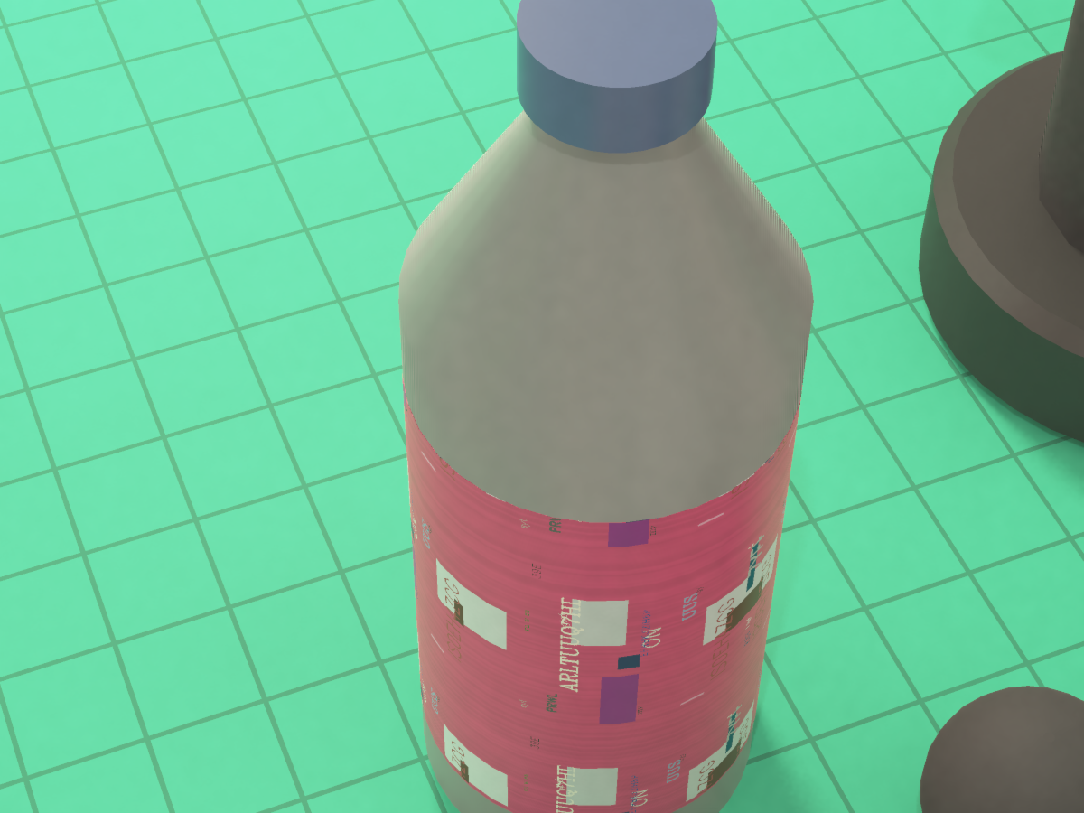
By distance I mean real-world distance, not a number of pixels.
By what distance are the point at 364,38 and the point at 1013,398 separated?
0.208 metres

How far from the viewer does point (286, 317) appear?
0.567 m

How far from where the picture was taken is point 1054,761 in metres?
0.438

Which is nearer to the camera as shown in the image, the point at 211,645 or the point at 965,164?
the point at 211,645

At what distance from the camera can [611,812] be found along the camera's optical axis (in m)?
0.454

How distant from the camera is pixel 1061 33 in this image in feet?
2.088

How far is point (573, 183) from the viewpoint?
0.354 meters

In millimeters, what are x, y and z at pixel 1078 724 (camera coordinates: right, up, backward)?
(103, -61, -445)

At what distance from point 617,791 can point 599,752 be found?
0.051 feet

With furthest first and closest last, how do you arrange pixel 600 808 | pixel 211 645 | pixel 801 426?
pixel 801 426 > pixel 211 645 > pixel 600 808

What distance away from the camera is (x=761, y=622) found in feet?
1.439

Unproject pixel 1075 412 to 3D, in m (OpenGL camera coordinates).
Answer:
(0.122, -0.001, -0.533)

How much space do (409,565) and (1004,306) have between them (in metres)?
0.147

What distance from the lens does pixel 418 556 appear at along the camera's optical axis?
1.411 feet

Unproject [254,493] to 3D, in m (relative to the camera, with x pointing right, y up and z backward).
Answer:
(-0.066, -0.020, -0.532)

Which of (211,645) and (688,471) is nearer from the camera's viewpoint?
(688,471)

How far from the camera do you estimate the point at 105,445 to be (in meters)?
0.540

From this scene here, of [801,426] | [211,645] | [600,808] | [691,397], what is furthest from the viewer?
[801,426]

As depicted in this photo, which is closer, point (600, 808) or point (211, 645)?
point (600, 808)

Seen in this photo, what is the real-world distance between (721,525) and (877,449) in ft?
0.513

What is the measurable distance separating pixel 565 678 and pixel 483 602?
2.2 cm

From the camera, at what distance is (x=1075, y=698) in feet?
1.491

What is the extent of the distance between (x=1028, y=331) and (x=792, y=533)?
0.070 meters
